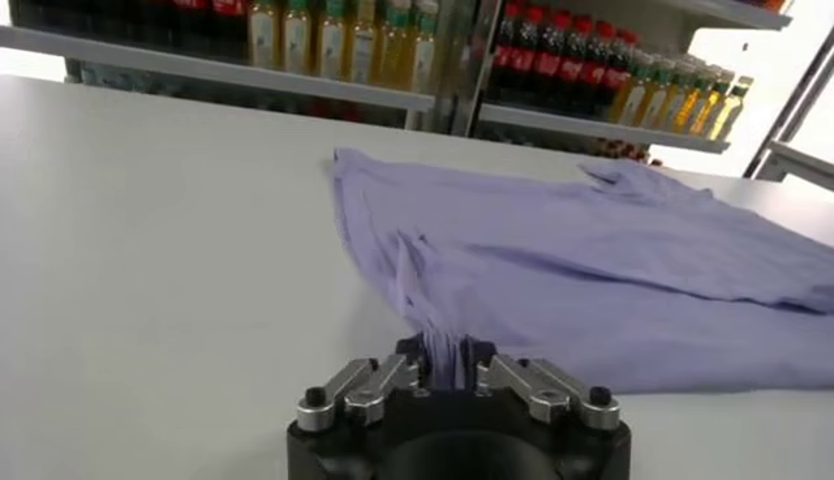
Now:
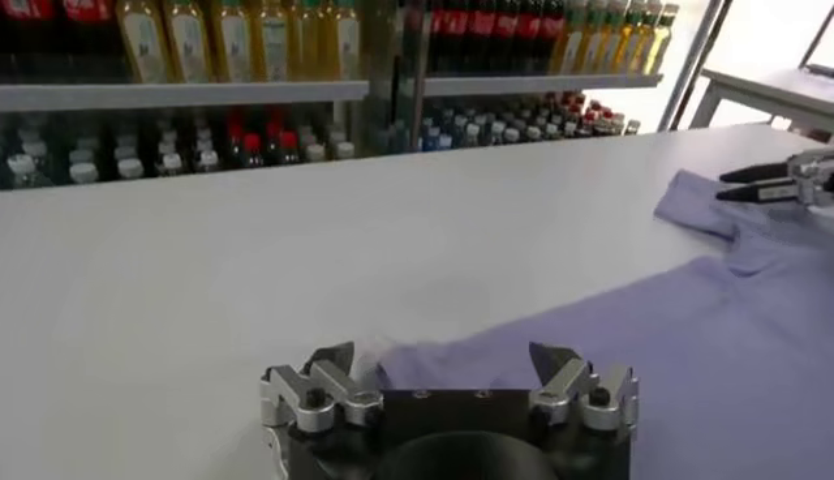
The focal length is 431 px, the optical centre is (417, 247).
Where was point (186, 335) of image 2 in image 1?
[224, 179]
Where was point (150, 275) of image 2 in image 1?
[214, 149]
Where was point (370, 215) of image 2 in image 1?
[377, 156]
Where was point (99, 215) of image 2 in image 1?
[194, 116]
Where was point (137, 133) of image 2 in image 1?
hidden
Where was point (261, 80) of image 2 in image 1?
[345, 80]
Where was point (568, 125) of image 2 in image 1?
hidden
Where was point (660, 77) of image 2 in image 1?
[726, 145]
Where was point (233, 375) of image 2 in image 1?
[244, 201]
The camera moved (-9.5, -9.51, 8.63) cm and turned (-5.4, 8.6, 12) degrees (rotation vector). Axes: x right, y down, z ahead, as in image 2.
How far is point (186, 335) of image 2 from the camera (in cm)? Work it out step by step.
Same point in image 1: (224, 179)
Lens distortion: small
Without the rotation = (224, 179) rotated by (5.4, -8.6, -12) degrees = (121, 183)
Shift in y = 183 - 335 = -152 px
Pixels from centre = 183 - 247 = -64 px
Depth = (focal length × move down - pixels from centre × move ahead) / shift = (431 × (-9.51) - (-64) × 8.63) / (-152) = (-4098.81 - (-552.32)) / (-152) = -3546.49 / (-152) = 23.3 cm
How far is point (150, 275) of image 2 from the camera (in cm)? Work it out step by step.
Same point in image 1: (214, 149)
Lens distortion: small
Without the rotation = (214, 149) rotated by (5.4, -8.6, -12) degrees = (100, 152)
Shift in y = 152 - 275 = -123 px
Pixels from centre = 152 - 247 = -95 px
Depth = (focal length × move down - pixels from centre × move ahead) / shift = (431 × (-9.51) - (-95) × 8.63) / (-123) = (-4098.81 - (-819.85)) / (-123) = -3278.96 / (-123) = 26.7 cm
